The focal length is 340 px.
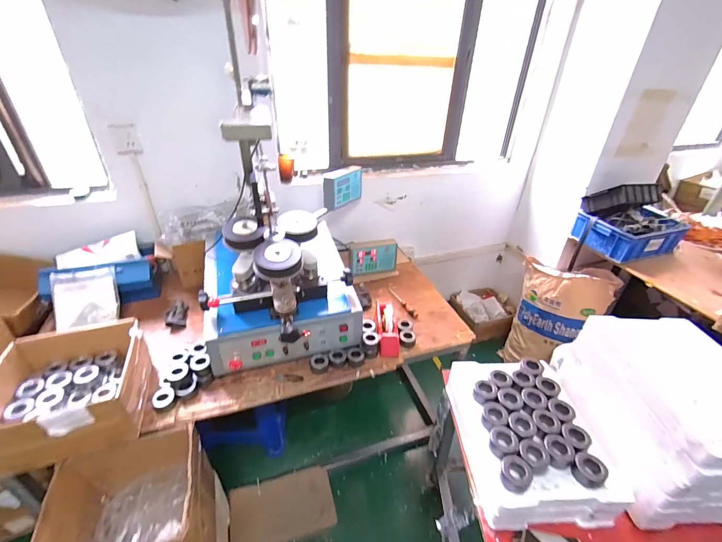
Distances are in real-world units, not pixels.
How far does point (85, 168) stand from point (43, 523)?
1506mm

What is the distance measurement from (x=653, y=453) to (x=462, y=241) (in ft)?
4.77

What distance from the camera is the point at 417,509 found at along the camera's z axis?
4.353ft

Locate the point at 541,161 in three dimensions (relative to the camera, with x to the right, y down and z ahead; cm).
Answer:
(97.0, -58.9, 181.6)

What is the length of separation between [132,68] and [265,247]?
2.776ft

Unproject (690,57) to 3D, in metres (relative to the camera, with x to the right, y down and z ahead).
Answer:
(1.281, -0.831, 1.316)

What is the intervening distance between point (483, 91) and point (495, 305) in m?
1.22

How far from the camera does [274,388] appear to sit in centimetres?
107.7

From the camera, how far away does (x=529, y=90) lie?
172.9 cm

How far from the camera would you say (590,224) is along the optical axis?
1570mm

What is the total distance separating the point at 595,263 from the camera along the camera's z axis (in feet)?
6.03

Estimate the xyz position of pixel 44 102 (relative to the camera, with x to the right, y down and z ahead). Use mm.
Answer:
(-1322, -705, 1413)

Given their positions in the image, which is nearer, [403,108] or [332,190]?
[332,190]

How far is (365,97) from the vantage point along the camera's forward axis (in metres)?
1.59

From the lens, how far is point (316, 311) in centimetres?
112.1

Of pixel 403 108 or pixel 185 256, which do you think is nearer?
pixel 185 256

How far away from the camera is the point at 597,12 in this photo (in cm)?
141.2

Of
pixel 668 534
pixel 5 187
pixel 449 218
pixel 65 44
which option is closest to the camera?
pixel 668 534

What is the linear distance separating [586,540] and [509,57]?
1.90m

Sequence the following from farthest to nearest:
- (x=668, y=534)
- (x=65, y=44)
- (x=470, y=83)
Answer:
(x=470, y=83)
(x=65, y=44)
(x=668, y=534)

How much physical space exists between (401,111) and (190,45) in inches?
36.64

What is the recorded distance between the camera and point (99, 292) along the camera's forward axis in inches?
49.18
